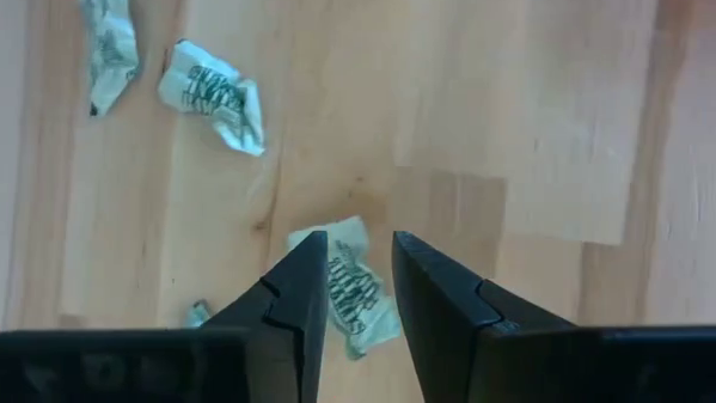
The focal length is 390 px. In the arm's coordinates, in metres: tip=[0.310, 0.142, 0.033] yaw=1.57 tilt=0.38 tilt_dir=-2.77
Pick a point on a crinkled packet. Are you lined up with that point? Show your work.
Crinkled packet: at (103, 0)
Spot straight below the gripper: (374, 235)
Gap right in the image ≈ -0.103 m
Gap up in the image ≈ 0.091 m
Image right, in the arm's axes = (cos(yaw), sin(yaw)) = (cos(1.57), sin(1.57)) = (0.001, 1.000)
Image up, in the arm's axes = (-sin(yaw), cos(yaw)) = (-1.000, 0.001)
Move = gap right · image right + gap up · image up = -0.103 · (0.001, 1.000) + 0.091 · (-1.000, 0.001) = (-0.091, -0.103) m
Goal = tip + move = (0.310, 0.142) + (-0.091, -0.103) = (0.219, 0.039) m
Length of the move = √((-0.091)² + (-0.103)²) = 0.137 m
Lined up (within 0.02 m)? 0.137 ≥ 0.02, so no
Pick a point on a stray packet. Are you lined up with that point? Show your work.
Stray packet: at (204, 87)
Spot straight below the gripper: (374, 235)
Gap right in the image ≈ -0.061 m
Gap up in the image ≈ 0.055 m
Image right, in the arm's axes = (cos(yaw), sin(yaw)) = (cos(1.57), sin(1.57)) = (0.001, 1.000)
Image up, in the arm's axes = (-sin(yaw), cos(yaw)) = (-1.000, 0.001)
Move = gap right · image right + gap up · image up = -0.061 · (0.001, 1.000) + 0.055 · (-1.000, 0.001) = (-0.055, -0.061) m
Goal = tip + move = (0.310, 0.142) + (-0.055, -0.061) = (0.255, 0.081) m
Length of the move = √((-0.055)² + (-0.061)²) = 0.082 m
Lined up (within 0.02 m)? 0.082 ≥ 0.02, so no
